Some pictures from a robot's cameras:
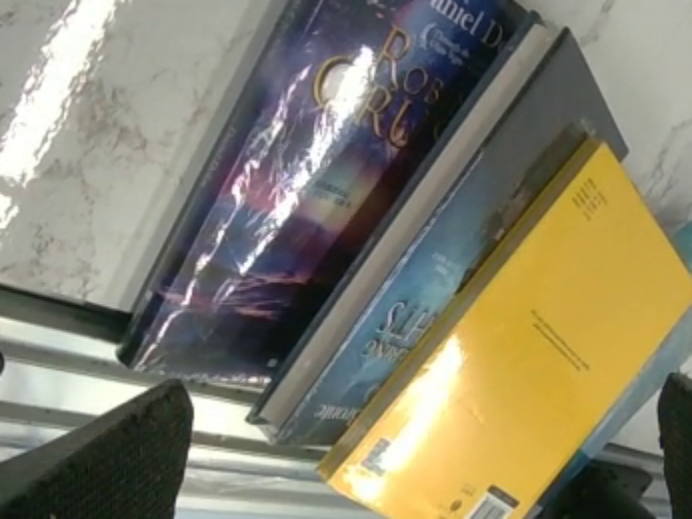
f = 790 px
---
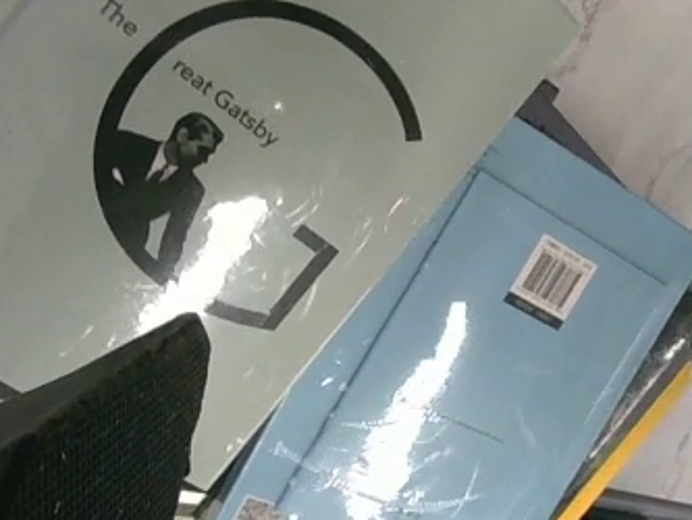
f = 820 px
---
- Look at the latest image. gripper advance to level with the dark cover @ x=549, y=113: 18.0 cm
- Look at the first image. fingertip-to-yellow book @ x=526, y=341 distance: 27.0 cm
